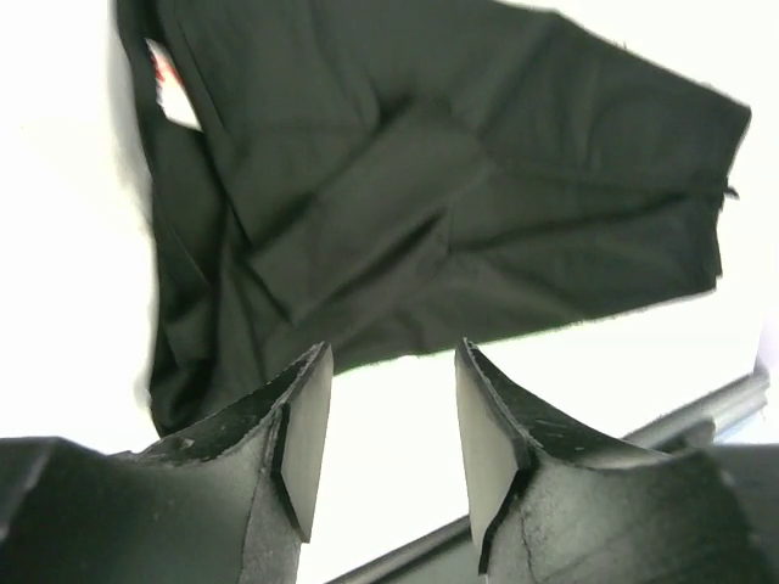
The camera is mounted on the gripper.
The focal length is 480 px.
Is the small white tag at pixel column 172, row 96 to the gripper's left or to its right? left
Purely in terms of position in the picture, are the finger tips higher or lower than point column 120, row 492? higher
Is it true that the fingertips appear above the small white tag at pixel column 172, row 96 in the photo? no
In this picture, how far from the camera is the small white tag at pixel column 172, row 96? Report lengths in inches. 8.4
